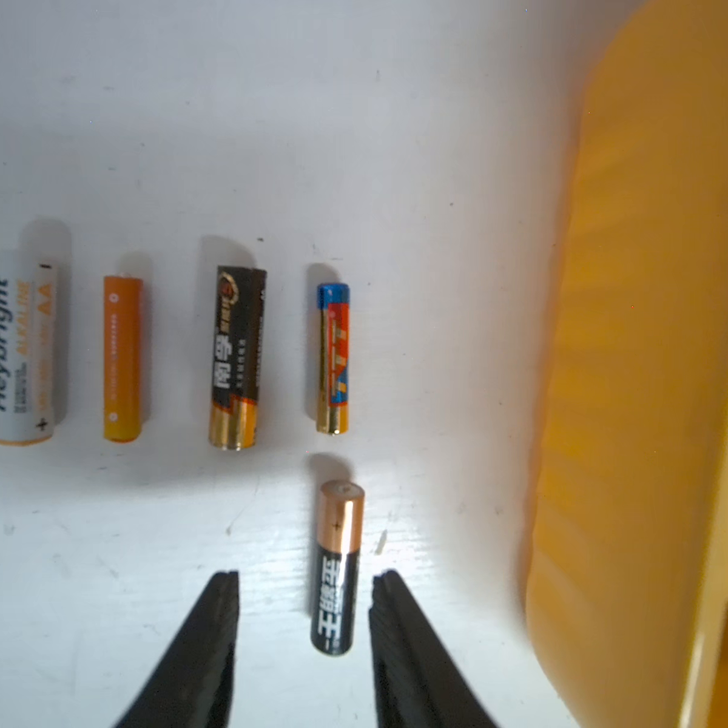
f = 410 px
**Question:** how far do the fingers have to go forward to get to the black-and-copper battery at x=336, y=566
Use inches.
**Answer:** 0.8

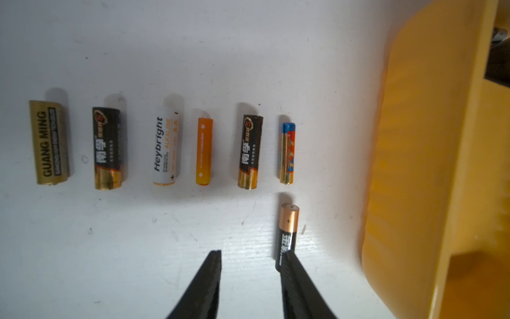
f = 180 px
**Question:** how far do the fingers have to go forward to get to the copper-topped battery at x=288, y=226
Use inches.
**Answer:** 1.3

